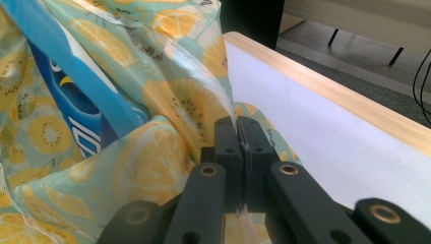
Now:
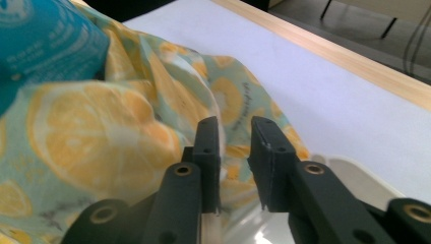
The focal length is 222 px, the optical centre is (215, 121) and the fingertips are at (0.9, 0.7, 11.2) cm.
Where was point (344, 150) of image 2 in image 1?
[353, 195]
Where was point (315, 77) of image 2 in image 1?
[325, 121]
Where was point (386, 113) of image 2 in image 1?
[393, 160]
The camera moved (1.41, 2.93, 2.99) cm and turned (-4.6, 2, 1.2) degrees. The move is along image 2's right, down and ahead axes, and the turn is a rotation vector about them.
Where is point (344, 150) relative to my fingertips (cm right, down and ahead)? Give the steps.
In image 1: (353, 195)
Lens distortion: small
With the camera's turn undone = (353, 195) rotated by (4.6, -2, -1.2) degrees = (341, 172)
Disparity in y = 172 - 150 = 22 px
Pixels from centre = 172 - 121 = 51 px
Depth = (focal length × move down - pixels from centre × move ahead) / disparity = (222 × 2.93 - 51 × 2.99) / 22 = (650.46 - 152.49) / 22 = 497.97 / 22 = 22.6 cm
Right of the camera ≈ 13.3 cm
Down from the camera ≈ 3.0 cm
Offset = (right, down, depth) - fingertips = (13.3, 3.0, 22.6) - (0.9, 0.7, 11.2) = (12.4, 2.3, 11.4) cm
If I closed now, would that point be between the fingertips? no
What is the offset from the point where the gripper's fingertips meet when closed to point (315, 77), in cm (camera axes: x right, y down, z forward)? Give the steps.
In image 1: (325, 121)
Lens distortion: small
With the camera's turn undone = (325, 121) rotated by (4.6, -2, -1.2) degrees = (316, 101)
Disparity in y = 101 - 77 = 24 px
Pixels from centre = 101 - 121 = -20 px
Depth = (focal length × move down - pixels from centre × move ahead) / disparity = (222 × 2.93 - (-20) × 2.99) / 24 = (650.46 - (-59.8)) / 24 = 710.26 / 24 = 29.6 cm
Right of the camera ≈ 13.5 cm
Down from the camera ≈ -5.9 cm
Offset = (right, down, depth) - fingertips = (13.5, -5.9, 29.6) - (0.9, 0.7, 11.2) = (12.6, -6.6, 18.4) cm
If I closed now, would that point be between the fingertips? no
